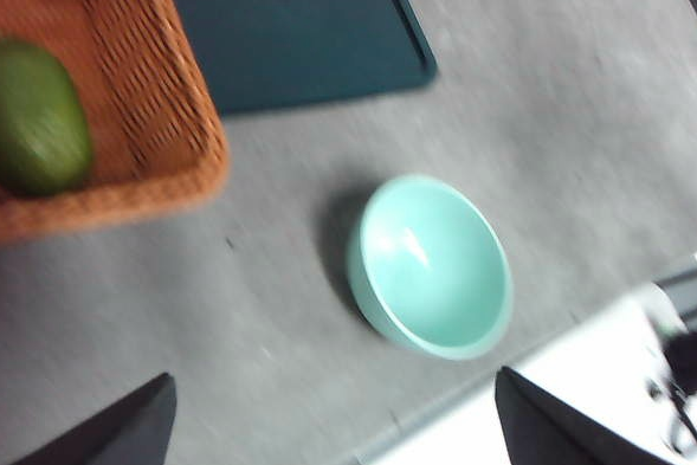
Would a sideways shift to the camera's left take the gripper away from or toward the avocado? Answer: toward
From the camera's perspective, should a hand pushing the avocado sideways toward the gripper start on its right or left side? Answer: left
